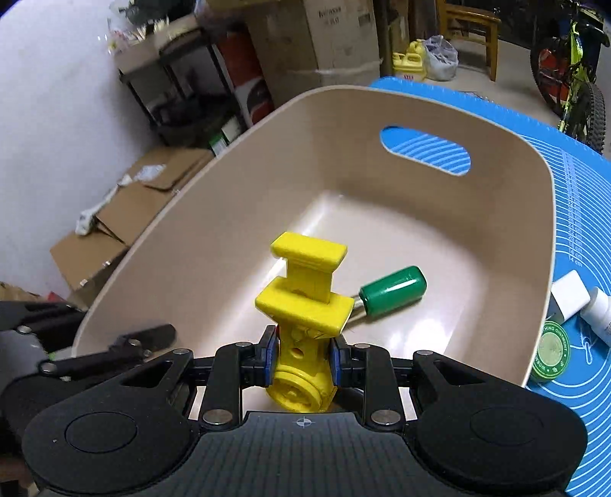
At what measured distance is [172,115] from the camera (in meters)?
0.824

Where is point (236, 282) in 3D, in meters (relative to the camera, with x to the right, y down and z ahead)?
(-0.059, 0.011, 0.237)

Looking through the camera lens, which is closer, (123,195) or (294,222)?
(294,222)

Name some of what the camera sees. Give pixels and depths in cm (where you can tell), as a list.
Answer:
- yellow toy [305, 306]: 11.5 cm
- blue mat [573, 237]
- green-and-silver cylinder [393, 290]: 20.3 cm

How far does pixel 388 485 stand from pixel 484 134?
0.212m

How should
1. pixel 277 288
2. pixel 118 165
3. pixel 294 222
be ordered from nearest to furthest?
pixel 277 288 < pixel 294 222 < pixel 118 165

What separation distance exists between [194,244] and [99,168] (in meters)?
0.997

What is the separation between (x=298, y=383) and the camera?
11.8 cm

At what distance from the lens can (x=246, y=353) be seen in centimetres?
10.1

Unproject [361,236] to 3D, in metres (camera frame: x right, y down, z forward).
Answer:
(0.052, -0.031, 0.261)

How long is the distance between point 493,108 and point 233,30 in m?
0.829

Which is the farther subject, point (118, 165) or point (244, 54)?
point (118, 165)

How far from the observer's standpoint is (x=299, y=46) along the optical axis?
62.6cm

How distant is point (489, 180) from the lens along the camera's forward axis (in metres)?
0.178

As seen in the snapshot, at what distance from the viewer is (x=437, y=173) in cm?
21.1

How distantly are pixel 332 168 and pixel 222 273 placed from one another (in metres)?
0.143

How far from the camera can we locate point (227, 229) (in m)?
0.207

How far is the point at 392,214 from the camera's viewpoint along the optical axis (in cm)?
26.3
